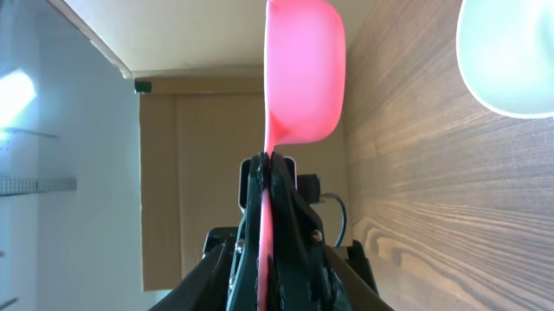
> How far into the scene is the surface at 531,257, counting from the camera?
0.325 meters
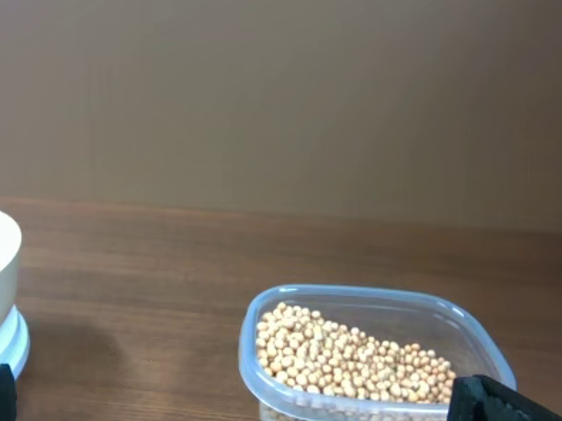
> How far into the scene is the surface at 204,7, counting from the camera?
0.530 meters
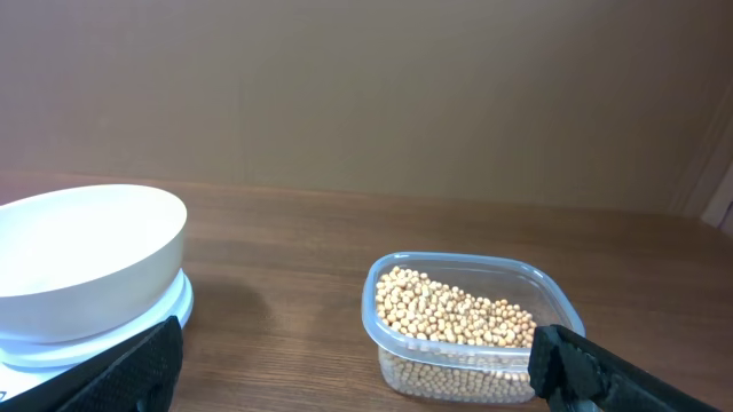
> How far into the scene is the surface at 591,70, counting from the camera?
0.536 meters
